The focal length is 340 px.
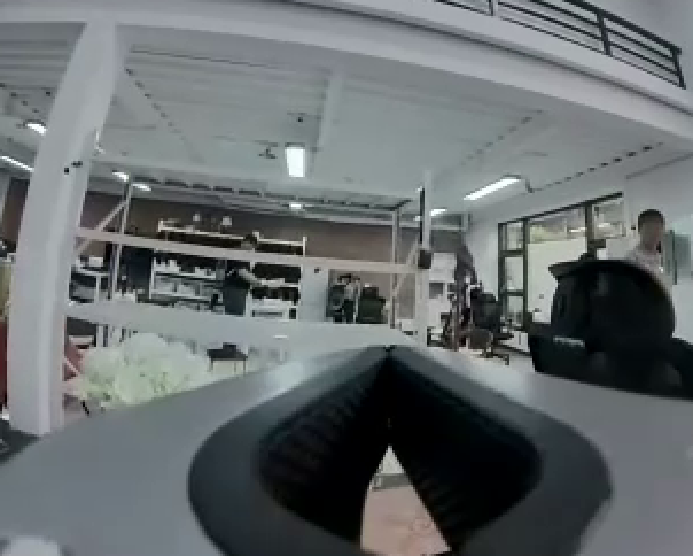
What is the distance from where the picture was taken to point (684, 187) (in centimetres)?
278.6

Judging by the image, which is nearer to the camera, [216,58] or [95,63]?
[95,63]

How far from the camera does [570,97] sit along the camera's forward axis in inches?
76.26

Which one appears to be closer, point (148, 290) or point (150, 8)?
point (150, 8)

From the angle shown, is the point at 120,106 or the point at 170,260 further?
the point at 170,260

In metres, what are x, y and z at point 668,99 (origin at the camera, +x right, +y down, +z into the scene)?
(2.889, -1.416, 2.033)

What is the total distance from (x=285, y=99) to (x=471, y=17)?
1852 mm

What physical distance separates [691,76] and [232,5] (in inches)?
188.36

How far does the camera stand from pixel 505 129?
3.040m

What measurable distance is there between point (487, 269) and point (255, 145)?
16.922 ft

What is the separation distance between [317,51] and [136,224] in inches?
252.75

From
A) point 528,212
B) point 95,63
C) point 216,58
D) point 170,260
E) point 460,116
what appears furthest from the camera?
point 170,260

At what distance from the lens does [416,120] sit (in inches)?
121.95

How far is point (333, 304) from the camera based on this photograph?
274.01 inches

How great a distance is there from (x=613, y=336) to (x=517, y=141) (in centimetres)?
325.3

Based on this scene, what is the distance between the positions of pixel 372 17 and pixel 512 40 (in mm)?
978

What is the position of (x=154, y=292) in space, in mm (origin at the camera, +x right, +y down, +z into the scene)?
(-3802, 427, 6748)

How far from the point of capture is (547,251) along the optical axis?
18.593 feet

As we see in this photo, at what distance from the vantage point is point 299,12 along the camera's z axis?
1.661m

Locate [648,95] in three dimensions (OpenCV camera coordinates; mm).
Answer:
(2625, -1435, 2048)

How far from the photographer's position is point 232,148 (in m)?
4.216

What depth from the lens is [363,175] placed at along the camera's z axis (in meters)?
4.923

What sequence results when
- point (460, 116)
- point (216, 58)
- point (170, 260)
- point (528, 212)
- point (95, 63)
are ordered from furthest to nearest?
point (170, 260) → point (528, 212) → point (460, 116) → point (216, 58) → point (95, 63)
